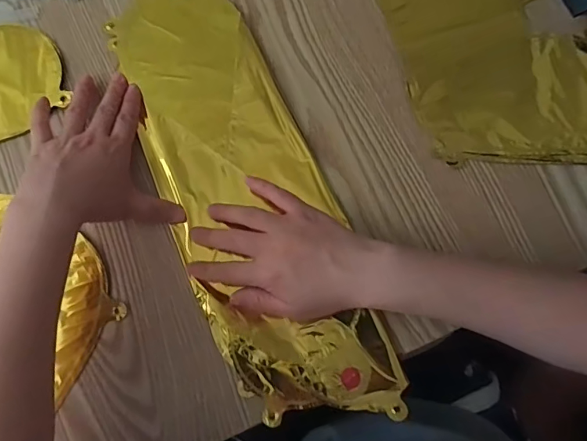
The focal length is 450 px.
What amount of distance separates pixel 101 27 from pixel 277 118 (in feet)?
0.619

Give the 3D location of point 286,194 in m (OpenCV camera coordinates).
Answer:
(-0.006, -0.021, 0.369)

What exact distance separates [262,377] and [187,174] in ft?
0.597

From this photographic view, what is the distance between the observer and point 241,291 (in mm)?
362

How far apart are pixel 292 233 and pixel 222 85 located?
15.7 centimetres

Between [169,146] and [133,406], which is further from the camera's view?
[169,146]

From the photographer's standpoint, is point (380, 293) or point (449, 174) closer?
point (380, 293)

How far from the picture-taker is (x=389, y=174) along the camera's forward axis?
407 millimetres

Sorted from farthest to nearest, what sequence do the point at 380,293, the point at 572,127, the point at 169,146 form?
the point at 572,127
the point at 169,146
the point at 380,293

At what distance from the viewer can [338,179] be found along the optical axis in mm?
401

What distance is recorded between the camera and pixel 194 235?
0.374 metres

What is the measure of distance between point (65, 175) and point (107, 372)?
6.39 inches

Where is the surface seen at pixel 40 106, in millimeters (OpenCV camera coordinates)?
(-209, -94, 356)

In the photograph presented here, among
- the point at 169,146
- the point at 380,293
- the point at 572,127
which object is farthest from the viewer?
the point at 572,127

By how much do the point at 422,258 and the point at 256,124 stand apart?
18.1 cm

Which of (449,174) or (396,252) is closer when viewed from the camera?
(396,252)

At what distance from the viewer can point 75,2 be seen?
1.356 ft

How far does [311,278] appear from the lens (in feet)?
1.102

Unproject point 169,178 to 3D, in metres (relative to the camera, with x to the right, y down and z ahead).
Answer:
(-0.109, -0.037, 0.389)

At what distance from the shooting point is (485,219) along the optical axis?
406mm

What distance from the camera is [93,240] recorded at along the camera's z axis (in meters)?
0.371

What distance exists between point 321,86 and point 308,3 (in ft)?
0.282

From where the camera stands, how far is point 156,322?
364mm
